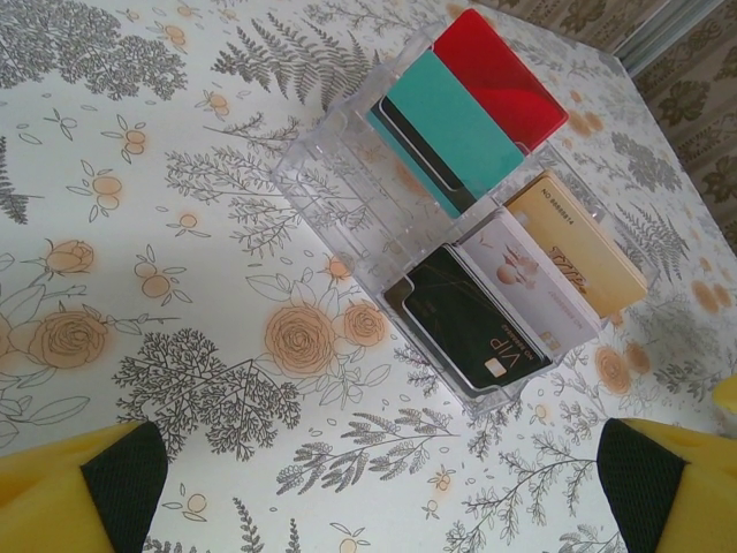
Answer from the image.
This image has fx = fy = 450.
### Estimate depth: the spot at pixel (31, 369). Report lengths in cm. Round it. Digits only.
18

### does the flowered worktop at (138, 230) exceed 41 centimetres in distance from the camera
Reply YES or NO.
NO.

